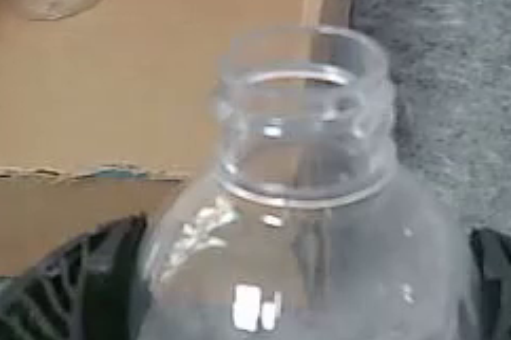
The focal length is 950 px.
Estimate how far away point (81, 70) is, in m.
0.320
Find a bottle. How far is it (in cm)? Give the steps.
Location: (303, 319)
Edge pixels: (134, 294), (476, 294)
Size in the image = 476 - 134 = 342 px
Actual size ~ 4.1 cm
Distance = focal length * actual size / size in the image = 950 * 4.1 / 342 = 11.4 cm
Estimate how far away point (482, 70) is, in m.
0.296
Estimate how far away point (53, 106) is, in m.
0.310
